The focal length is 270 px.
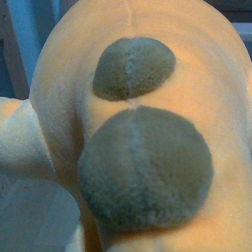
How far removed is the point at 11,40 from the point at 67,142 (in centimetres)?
88.8

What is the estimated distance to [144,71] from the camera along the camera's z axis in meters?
0.063

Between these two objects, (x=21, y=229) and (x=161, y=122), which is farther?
(x=21, y=229)

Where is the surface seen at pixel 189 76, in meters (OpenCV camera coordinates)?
(0.016, -0.013, 0.068)

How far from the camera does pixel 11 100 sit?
0.467ft

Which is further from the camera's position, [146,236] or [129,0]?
[129,0]

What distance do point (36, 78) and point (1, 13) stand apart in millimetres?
846

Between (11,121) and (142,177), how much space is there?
92mm

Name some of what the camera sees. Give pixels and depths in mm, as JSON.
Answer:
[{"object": "orange-yellow plush animal", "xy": [152, 136], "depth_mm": 54}]

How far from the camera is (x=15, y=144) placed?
0.121 metres

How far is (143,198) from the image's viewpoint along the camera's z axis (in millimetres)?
50

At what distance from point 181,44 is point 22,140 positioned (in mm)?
80

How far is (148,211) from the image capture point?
0.050 metres

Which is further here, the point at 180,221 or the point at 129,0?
the point at 129,0

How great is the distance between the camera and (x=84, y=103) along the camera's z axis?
2.93 inches

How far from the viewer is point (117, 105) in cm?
6.4

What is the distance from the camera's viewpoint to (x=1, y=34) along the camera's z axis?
0.860m

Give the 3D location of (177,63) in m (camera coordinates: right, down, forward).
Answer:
(0.014, -0.017, 0.070)
